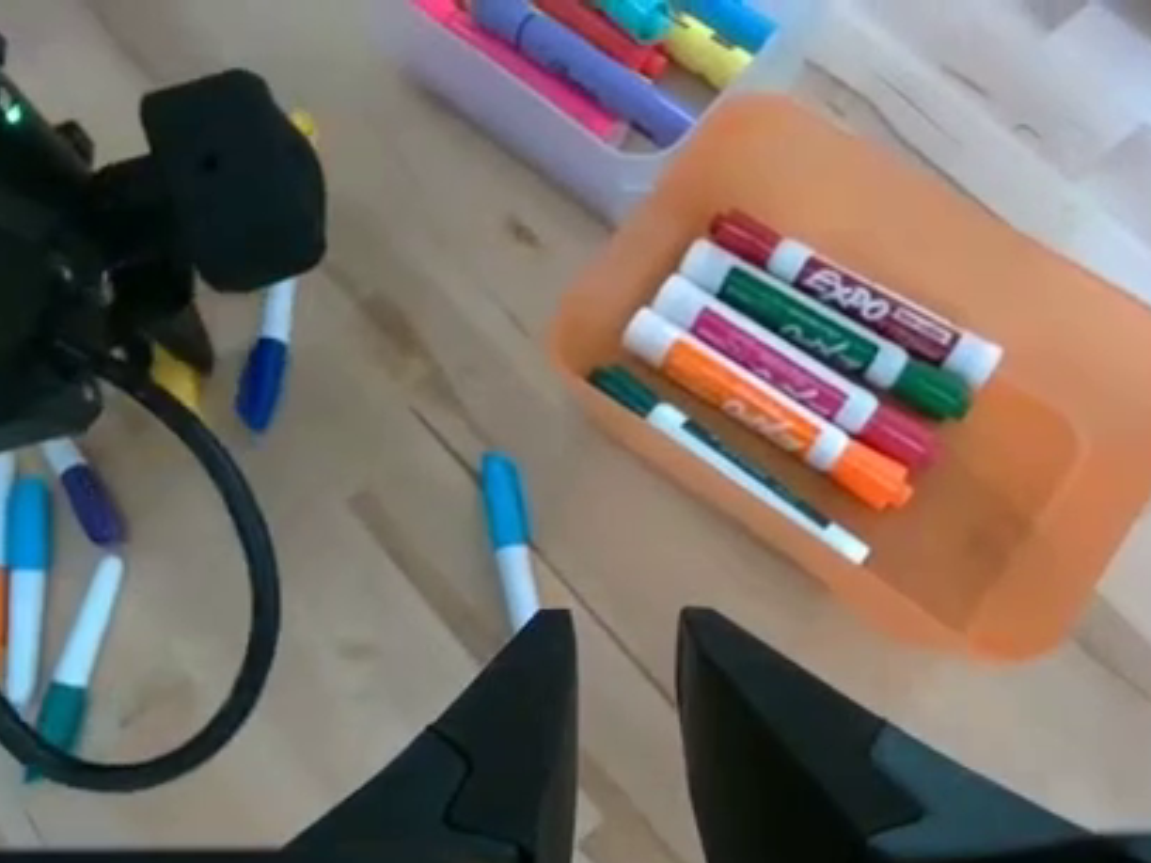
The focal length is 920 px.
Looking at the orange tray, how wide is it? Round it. The orange tray: about 13 centimeters.
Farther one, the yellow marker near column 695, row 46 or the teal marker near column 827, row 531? The yellow marker, it's more distant.
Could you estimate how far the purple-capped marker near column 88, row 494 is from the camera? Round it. It's roughly 36 centimeters from the lens.
